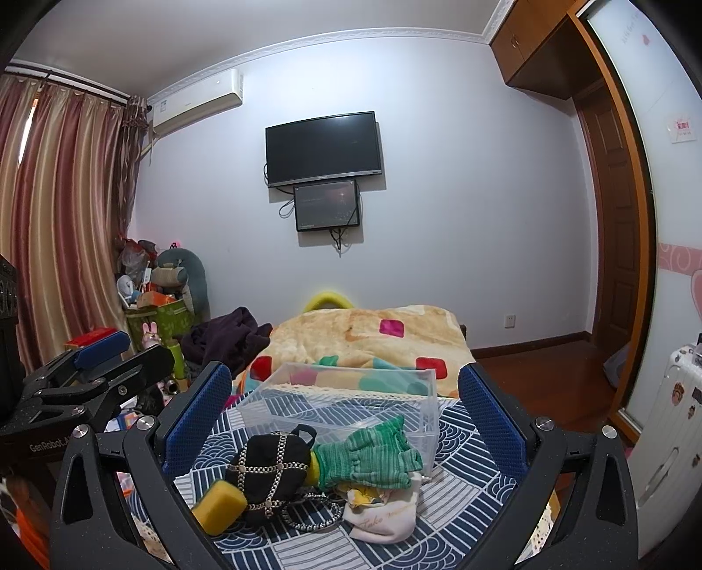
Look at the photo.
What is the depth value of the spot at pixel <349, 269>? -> Roughly 1.70 meters
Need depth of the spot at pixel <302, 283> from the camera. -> Roughly 1.75 meters
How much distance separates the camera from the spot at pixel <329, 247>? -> Roughly 1.69 meters
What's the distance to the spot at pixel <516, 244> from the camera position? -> Roughly 1.54 meters
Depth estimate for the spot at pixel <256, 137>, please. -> Roughly 1.59 meters
